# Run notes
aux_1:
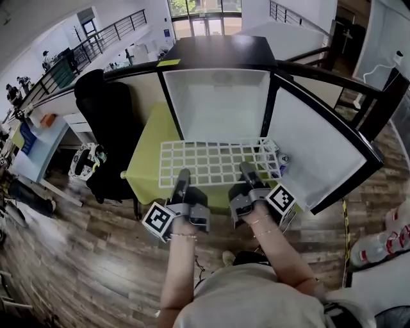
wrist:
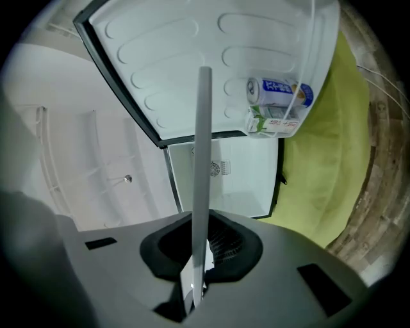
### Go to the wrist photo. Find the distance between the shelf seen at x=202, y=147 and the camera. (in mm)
66 mm.

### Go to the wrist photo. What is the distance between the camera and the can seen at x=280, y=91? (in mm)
107 mm from the camera.

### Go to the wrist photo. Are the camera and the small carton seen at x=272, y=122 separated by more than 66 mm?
yes

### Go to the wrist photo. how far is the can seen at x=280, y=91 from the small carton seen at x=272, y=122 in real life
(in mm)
roughly 65 mm

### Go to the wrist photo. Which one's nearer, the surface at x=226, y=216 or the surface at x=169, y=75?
The surface at x=226, y=216, it seems.

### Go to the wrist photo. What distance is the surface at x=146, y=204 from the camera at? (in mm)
2586 mm.

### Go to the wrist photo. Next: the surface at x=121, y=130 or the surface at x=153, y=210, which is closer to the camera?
the surface at x=121, y=130

